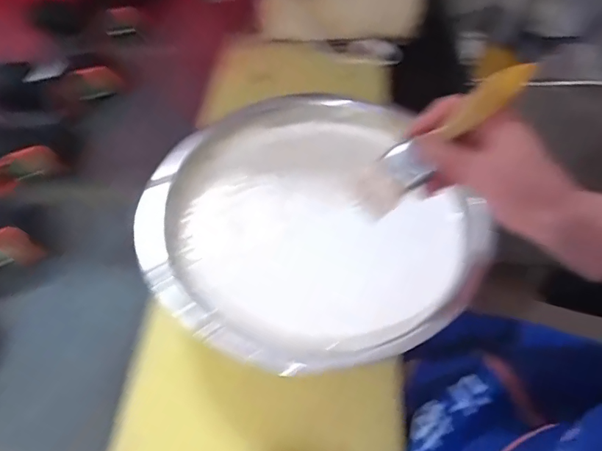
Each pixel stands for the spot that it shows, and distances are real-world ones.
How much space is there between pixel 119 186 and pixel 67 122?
0.413 ft

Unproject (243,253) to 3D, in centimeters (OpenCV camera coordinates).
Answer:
(-6.1, 3.0, 49.8)

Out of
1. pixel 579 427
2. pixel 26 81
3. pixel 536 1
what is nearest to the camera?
pixel 579 427

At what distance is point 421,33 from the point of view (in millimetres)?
818

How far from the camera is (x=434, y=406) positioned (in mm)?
405

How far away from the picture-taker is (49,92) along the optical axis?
756 mm

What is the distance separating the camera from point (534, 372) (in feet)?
1.47

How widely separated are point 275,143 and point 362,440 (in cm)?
34.7

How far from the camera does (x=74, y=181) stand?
2.166 ft

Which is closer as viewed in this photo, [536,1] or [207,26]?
[207,26]

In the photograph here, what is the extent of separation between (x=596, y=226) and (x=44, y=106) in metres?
0.78

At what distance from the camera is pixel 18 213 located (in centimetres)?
61.8

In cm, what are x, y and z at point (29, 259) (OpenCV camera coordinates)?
(-33.6, 4.2, 58.6)

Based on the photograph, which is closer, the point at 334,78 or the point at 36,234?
the point at 36,234

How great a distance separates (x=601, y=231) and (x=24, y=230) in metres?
0.64

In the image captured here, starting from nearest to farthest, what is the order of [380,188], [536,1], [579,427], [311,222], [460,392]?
[579,427] < [380,188] < [460,392] < [311,222] < [536,1]

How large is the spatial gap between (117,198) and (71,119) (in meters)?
0.22

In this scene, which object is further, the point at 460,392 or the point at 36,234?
the point at 36,234

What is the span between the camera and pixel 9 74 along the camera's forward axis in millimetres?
758

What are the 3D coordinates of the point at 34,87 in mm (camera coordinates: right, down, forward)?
(-425, -221, 756)

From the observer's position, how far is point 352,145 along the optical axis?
1.849ft

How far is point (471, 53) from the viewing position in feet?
2.81

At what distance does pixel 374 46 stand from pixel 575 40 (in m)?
0.37
